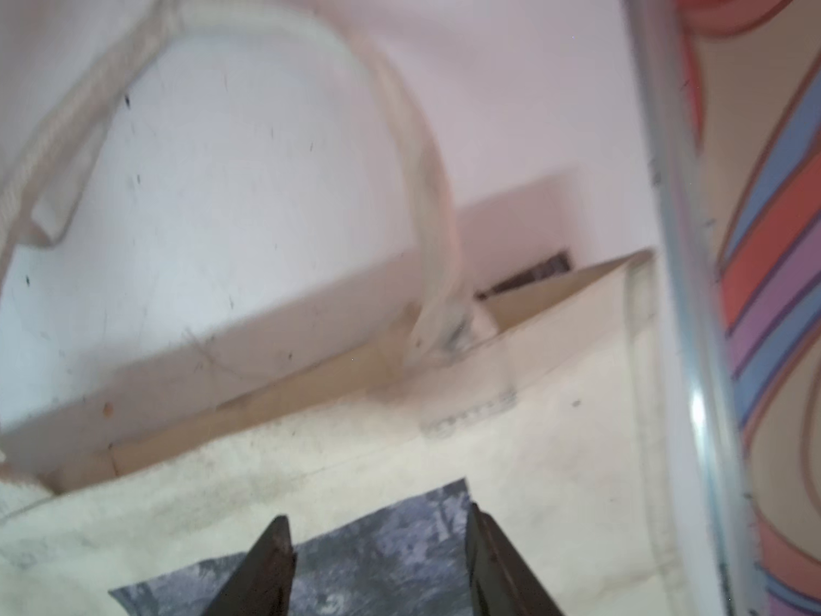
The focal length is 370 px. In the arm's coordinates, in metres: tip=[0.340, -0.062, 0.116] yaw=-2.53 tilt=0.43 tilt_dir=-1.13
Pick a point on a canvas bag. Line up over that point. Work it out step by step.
Canvas bag: pixel (525, 412)
Going straight down, the gripper lands at: (377, 447)
Error right in the image ≈ 0.061 m
Error up in the image ≈ 0.015 m
Image right, in the arm's axes = (cos(yaw), sin(yaw)) = (cos(-2.53), sin(-2.53)) = (-0.819, -0.574)
Image up, in the arm's axes = (-sin(yaw), cos(yaw)) = (0.574, -0.819)
Move = error right · image right + error up · image up = 0.061 · (-0.819, -0.574) + 0.015 · (0.574, -0.819) = (-0.041, -0.047) m
Goal = tip + move = (0.340, -0.062) + (-0.041, -0.047) = (0.299, -0.109) m
Length of the move = √((-0.041)² + (-0.047)²) = 0.062 m
Already lined up (within 0.02 m)? 0.062 ≥ 0.02, so no
